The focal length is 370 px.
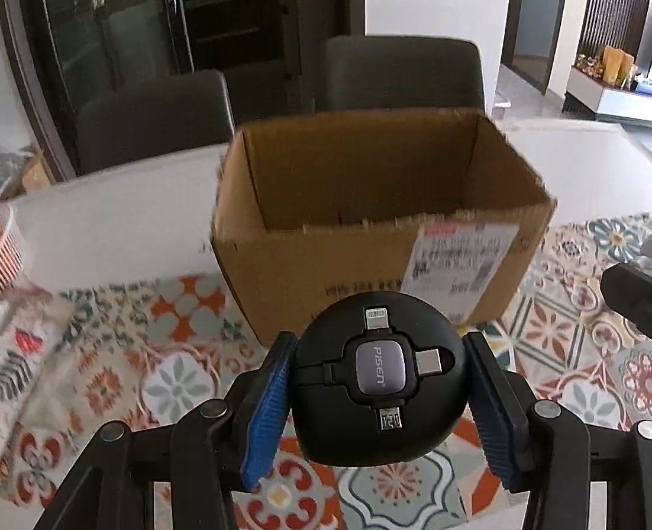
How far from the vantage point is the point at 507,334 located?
0.320 meters

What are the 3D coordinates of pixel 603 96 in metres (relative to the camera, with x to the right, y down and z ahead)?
(1.816, -1.130, 1.702)

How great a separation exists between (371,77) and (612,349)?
0.686 meters

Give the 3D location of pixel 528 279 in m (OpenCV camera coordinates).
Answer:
(0.223, 0.018, 0.359)

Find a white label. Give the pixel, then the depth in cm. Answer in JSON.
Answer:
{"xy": [460, 260], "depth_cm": 24.8}

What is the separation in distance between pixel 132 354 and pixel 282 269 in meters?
0.230

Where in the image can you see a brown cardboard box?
[384,225]

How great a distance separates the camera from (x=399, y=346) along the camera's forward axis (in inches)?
3.93

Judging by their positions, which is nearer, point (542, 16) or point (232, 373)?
point (232, 373)

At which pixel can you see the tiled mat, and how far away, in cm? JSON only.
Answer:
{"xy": [412, 496], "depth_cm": 23.7}

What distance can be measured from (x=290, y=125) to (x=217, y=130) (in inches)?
14.97

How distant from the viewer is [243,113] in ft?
7.560

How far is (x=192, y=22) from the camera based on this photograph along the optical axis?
8.312 ft

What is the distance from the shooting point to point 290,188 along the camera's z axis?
0.369 metres

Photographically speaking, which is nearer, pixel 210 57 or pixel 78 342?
pixel 78 342

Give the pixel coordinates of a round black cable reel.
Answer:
(380, 378)

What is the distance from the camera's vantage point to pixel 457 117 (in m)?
0.311

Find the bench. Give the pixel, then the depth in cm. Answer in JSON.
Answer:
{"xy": [118, 225], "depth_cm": 49.0}

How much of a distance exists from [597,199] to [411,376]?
53.5 centimetres

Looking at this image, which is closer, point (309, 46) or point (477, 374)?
point (477, 374)

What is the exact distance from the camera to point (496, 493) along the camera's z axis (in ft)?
0.738

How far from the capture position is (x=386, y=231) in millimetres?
220
